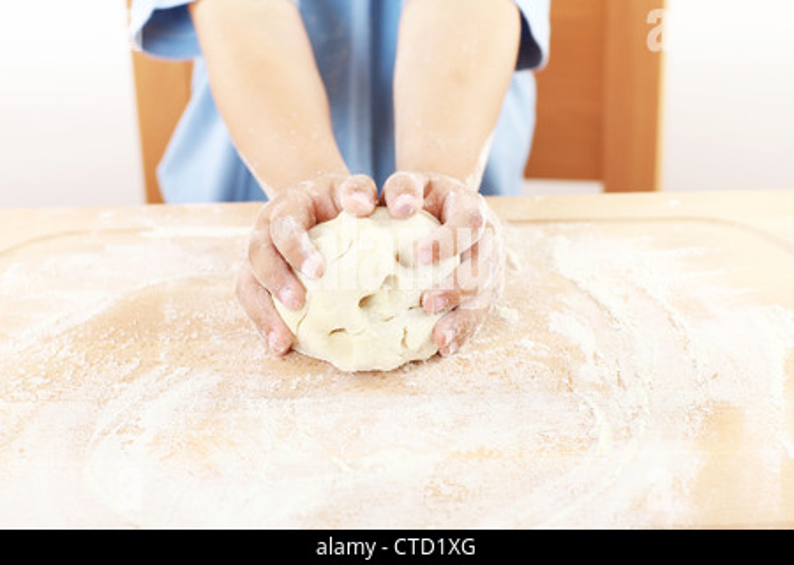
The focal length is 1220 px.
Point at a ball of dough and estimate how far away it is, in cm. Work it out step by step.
Position in the image: (367, 293)
Edge pixels: (337, 366), (399, 219)
Size in pixels = √((399 − 337)² + (366 − 219)²) = 160 px
Real size ≈ 9.0 cm
Distance = focal length × real size ÷ size in pixels = 1220 × 9.0 ÷ 160 = 68.6 cm
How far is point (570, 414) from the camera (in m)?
0.641
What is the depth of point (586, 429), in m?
0.629
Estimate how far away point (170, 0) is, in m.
0.873
